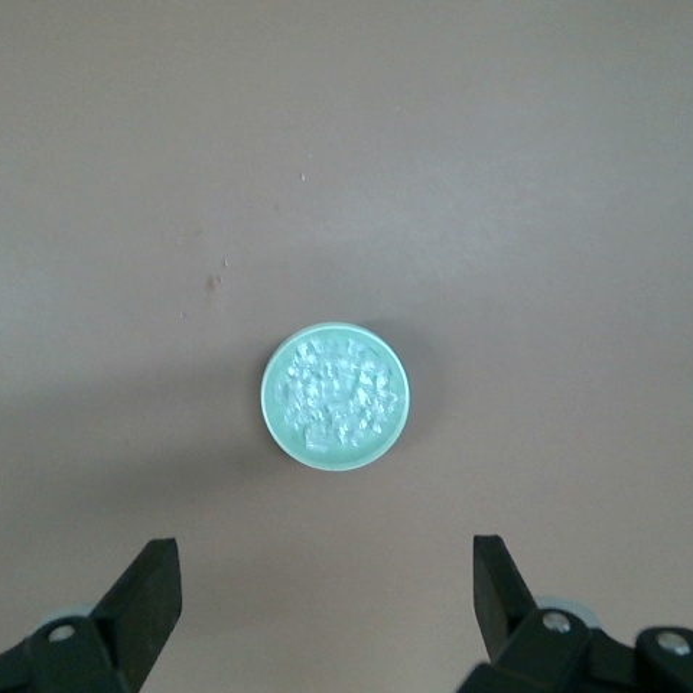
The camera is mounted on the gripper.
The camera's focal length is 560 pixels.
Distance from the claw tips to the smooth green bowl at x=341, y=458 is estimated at 37.2 cm.
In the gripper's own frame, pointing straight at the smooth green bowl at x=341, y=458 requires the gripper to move down.
